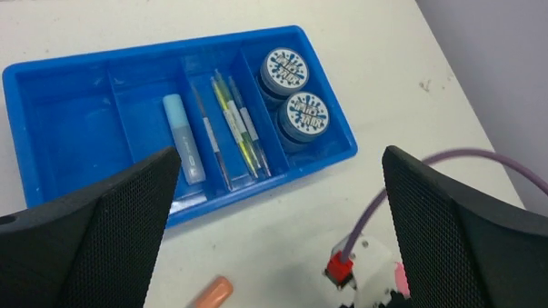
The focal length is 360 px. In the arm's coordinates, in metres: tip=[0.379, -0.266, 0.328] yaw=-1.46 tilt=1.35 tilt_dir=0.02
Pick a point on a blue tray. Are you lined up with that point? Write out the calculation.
Blue tray: pixel (54, 77)
Going straight down, the gripper lands at: (185, 251)
Gap right in the image ≈ -0.164 m
Gap up in the image ≈ 0.156 m
Image right, in the arm's axes = (cos(yaw), sin(yaw)) = (cos(-1.46), sin(-1.46)) = (0.111, -0.994)
Image up, in the arm's axes = (-sin(yaw), cos(yaw)) = (0.994, 0.111)
Move = gap right · image right + gap up · image up = -0.164 · (0.111, -0.994) + 0.156 · (0.994, 0.111) = (0.137, 0.180) m
Target = tip + move = (0.379, -0.266) + (0.137, 0.180) = (0.516, -0.086) m
Length of the move = √(0.137² + 0.180²) = 0.226 m
Lined up (within 0.02 m)? 0.226 ≥ 0.02, so no
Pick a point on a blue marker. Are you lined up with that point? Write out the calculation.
Blue marker: pixel (183, 139)
Going straight down, the gripper lands at: (185, 251)
Gap right in the image ≈ -0.023 m
Gap up in the image ≈ 0.126 m
Image right, in the arm's axes = (cos(yaw), sin(yaw)) = (cos(-1.46), sin(-1.46)) = (0.111, -0.994)
Image up, in the arm's axes = (-sin(yaw), cos(yaw)) = (0.994, 0.111)
Move = gap right · image right + gap up · image up = -0.023 · (0.111, -0.994) + 0.126 · (0.994, 0.111) = (0.123, 0.037) m
Target = tip + move = (0.379, -0.266) + (0.123, 0.037) = (0.502, -0.229) m
Length of the move = √(0.123² + 0.037²) = 0.128 m
Lined up (within 0.02 m)? 0.128 ≥ 0.02, so no
